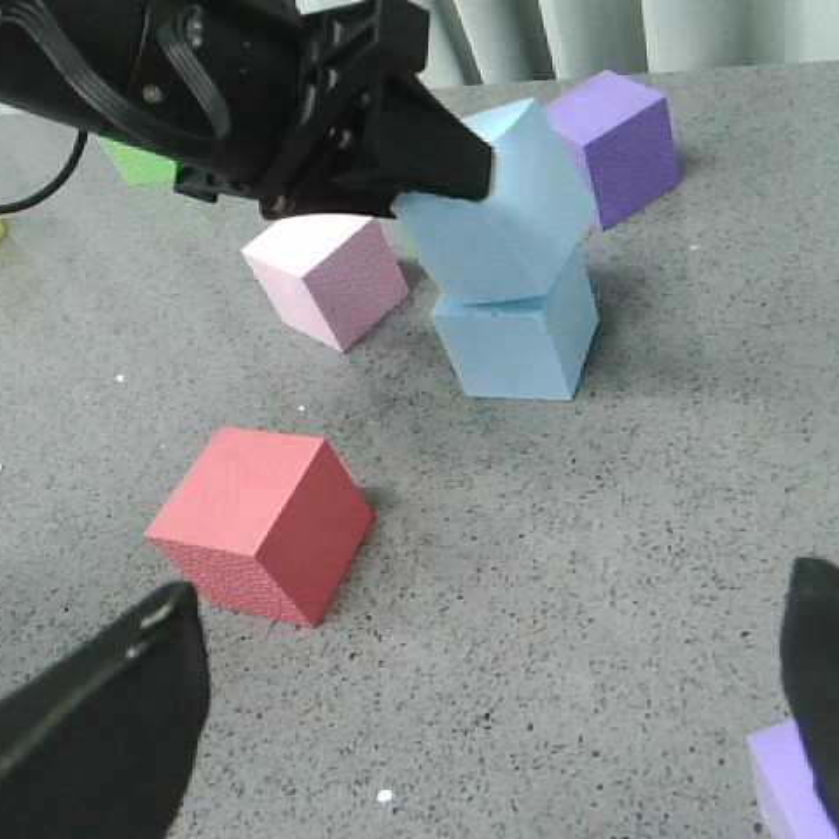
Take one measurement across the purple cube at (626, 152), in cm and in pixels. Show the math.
Physical span ≈ 8.1 cm
Opposite edges: (593, 78), (648, 201)
Span in pixels = √((648 - 593)² + (201 - 78)²) = 135 px
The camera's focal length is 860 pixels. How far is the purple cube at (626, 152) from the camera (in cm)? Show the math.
Distance from the camera = focal length × physical span / span in pixels = 860 × 8.1 / 135 = 51.6 cm
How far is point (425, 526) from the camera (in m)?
0.405
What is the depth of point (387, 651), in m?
0.365
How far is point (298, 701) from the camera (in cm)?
36.1
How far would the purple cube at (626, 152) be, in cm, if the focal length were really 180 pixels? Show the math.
Distance from the camera = focal length × physical span / span in pixels = 180 × 8.1 / 135 = 10.8 cm
